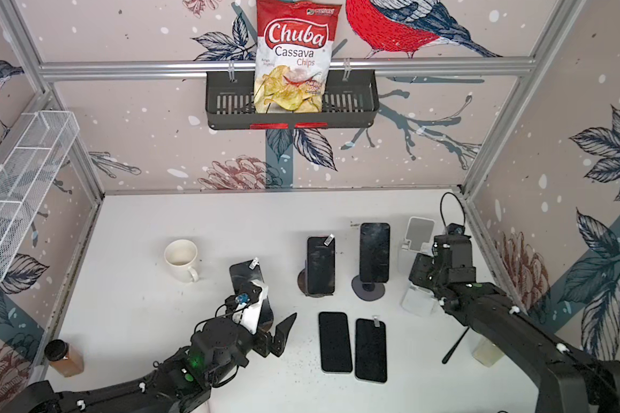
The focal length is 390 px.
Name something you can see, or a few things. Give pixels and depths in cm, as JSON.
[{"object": "purple-edged black phone", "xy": [320, 258], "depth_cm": 95.7}, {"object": "tall black phone", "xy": [374, 259], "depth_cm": 94.3}, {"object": "white ceramic mug", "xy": [181, 254], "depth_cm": 100.2}, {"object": "grey round base stand", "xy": [369, 291], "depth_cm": 100.4}]
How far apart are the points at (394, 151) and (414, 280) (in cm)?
49.0
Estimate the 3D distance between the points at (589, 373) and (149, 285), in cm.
89.0
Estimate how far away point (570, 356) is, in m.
0.469
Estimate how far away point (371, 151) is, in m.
1.181
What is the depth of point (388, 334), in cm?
93.1
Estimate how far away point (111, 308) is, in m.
0.986
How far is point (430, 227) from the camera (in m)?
1.004
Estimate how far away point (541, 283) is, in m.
0.956
